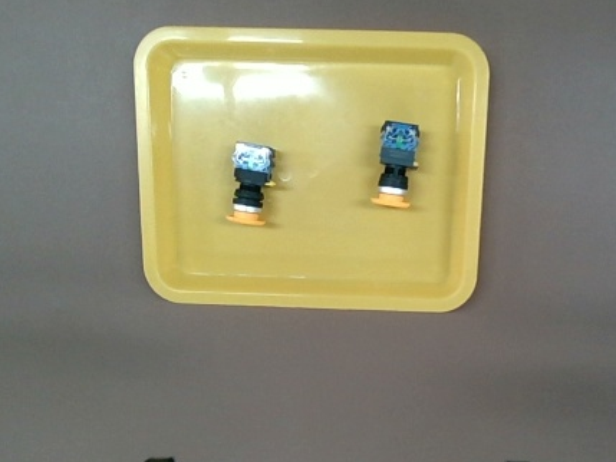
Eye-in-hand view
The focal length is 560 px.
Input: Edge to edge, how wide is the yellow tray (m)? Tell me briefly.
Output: About 0.336 meters across.
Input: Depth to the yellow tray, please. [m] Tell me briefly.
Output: 0.551 meters from the camera.
